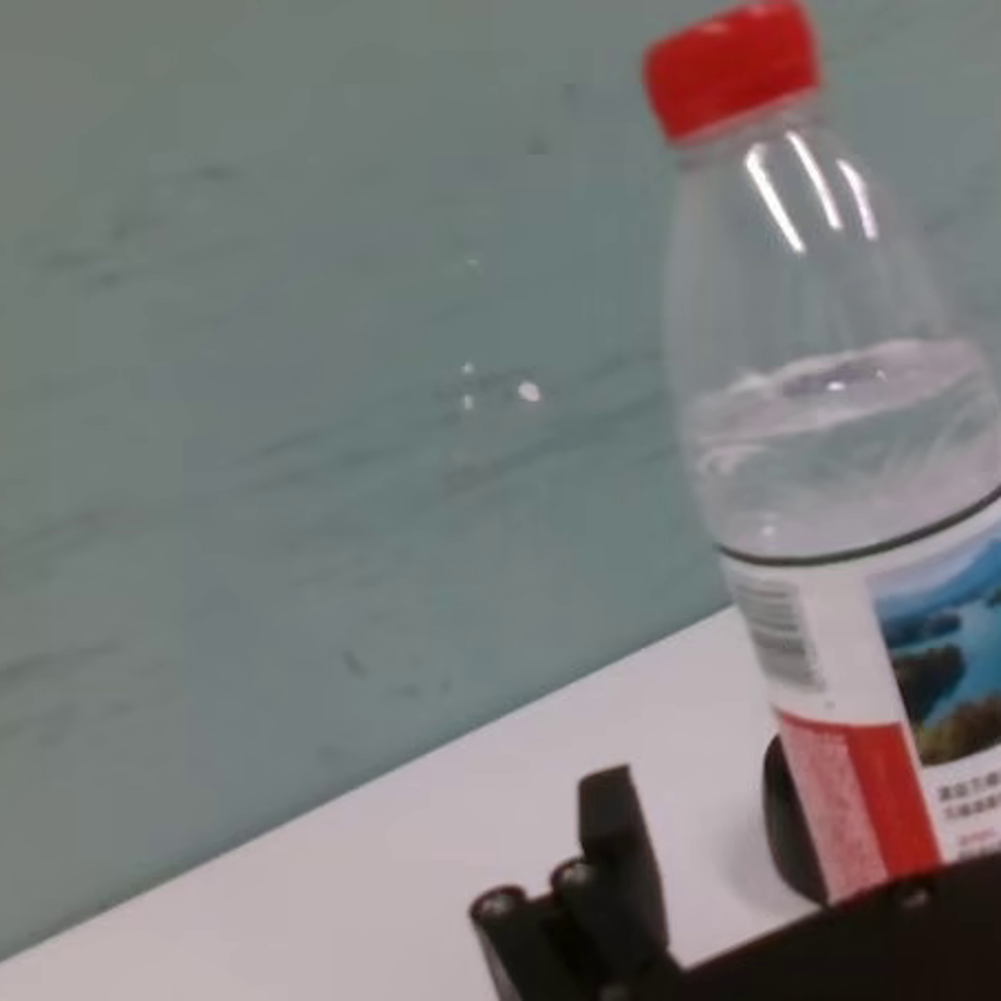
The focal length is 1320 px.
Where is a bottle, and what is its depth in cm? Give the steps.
Location: (843, 426)
Edges: (693, 483), (995, 392)
Span in the image = √((995 - 693)² + (483 - 392)²) = 315 px
True span ≈ 6.1 cm
Depth = focal length · true span / span in the image = 1320 · 6.1 / 315 = 25.6 cm
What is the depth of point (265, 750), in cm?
52.2
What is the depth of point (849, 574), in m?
0.252
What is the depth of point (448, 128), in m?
0.519
